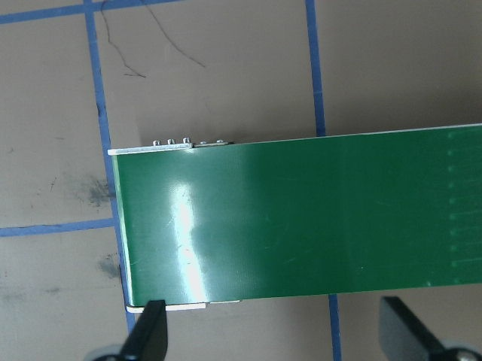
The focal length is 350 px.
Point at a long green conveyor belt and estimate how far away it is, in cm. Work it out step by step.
Pixel: (301, 218)
Edge pixels: (295, 140), (309, 295)
Size in the image = √((309 − 295)² + (295 − 140)²) = 156 px
Physical size ≈ 14.9 cm
Depth = focal length × physical size ÷ size in the image = 350 × 14.9 ÷ 156 = 33.4 cm
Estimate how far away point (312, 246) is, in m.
0.331
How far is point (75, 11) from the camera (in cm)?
38.3
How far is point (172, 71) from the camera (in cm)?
38.6
